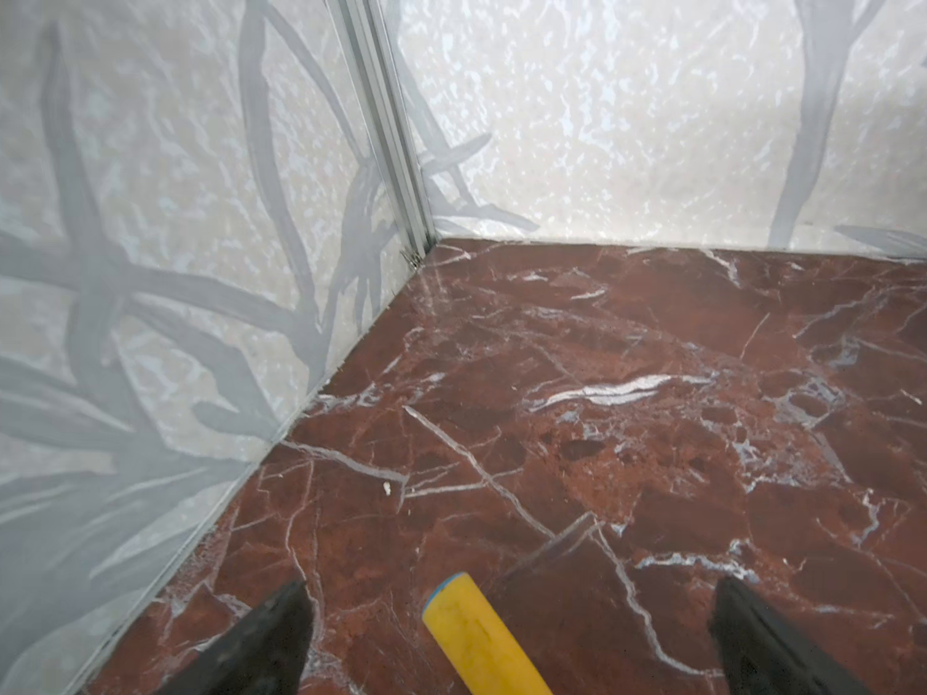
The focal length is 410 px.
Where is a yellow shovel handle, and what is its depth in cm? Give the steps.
Position in the image: (492, 658)
Edges: (468, 689), (523, 651)
Span in pixels = √((523 - 468)² + (689 - 651)²) = 67 px
Actual span ≈ 2.5 cm
Depth = focal length · actual span / span in pixels = 410 · 2.5 / 67 = 15.3 cm
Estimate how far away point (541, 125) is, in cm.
40.7
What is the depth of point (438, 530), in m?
0.23
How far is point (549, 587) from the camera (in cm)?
20.4
